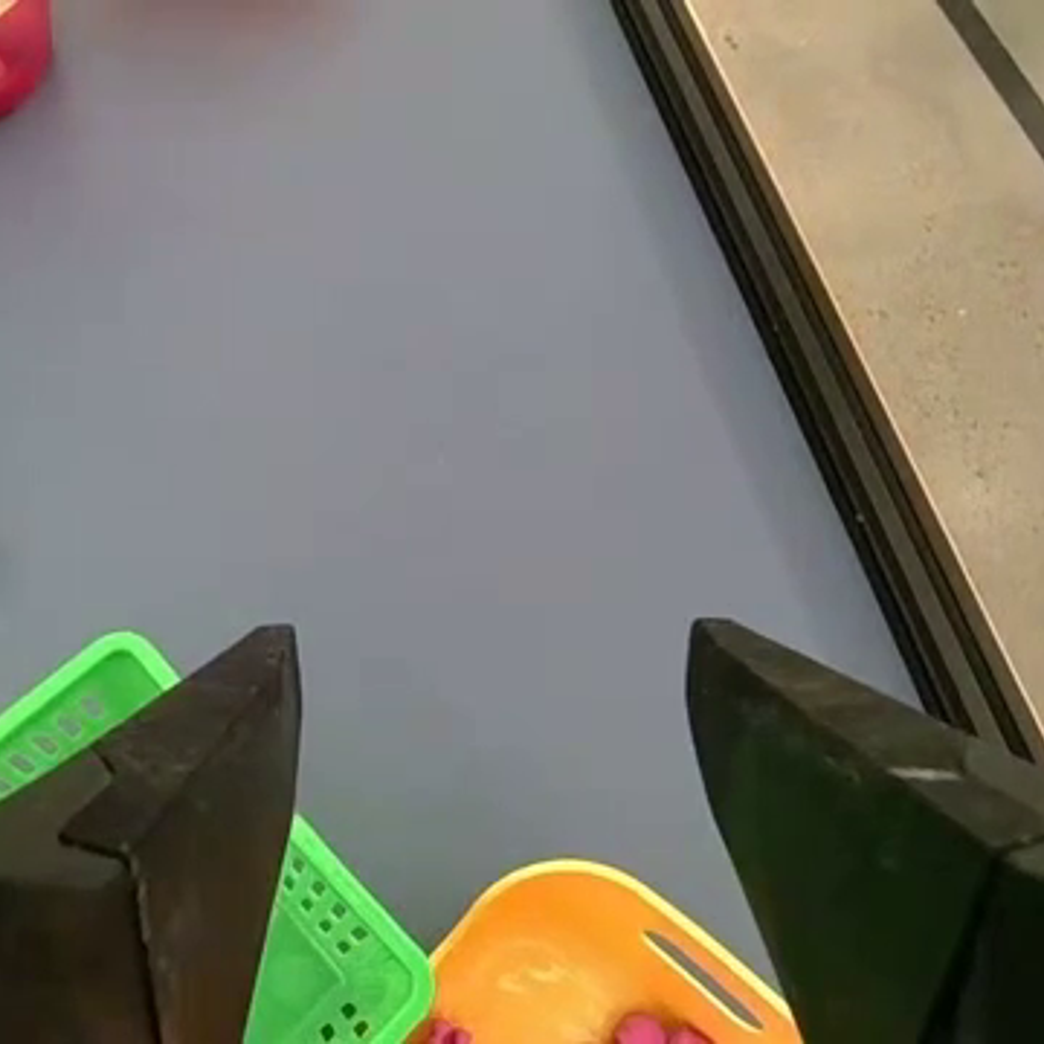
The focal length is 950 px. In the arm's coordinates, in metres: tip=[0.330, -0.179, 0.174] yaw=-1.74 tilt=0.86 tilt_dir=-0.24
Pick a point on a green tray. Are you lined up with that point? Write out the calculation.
Green tray: at (343, 975)
Where the gripper would land if lowered straight down: (392, 882)
Offset right in the image ≈ -0.012 m
Offset up in the image ≈ -0.023 m
Image right, in the arm's axes = (cos(yaw), sin(yaw)) = (cos(-1.74), sin(-1.74)) = (-0.168, -0.986)
Image up, in the arm's axes = (-sin(yaw), cos(yaw)) = (0.986, -0.168)
Move = offset right · image right + offset up · image up = -0.012 · (-0.168, -0.986) + (-0.023) · (0.986, -0.168) = (-0.021, 0.016) m
New position = tip + move = (0.330, -0.179) + (-0.021, 0.016) = (0.309, -0.163) m
Distance to move = √((-0.021)² + 0.016²) = 0.026 m
Lined up (within 0.02 m)? 0.026 ≥ 0.02, so no
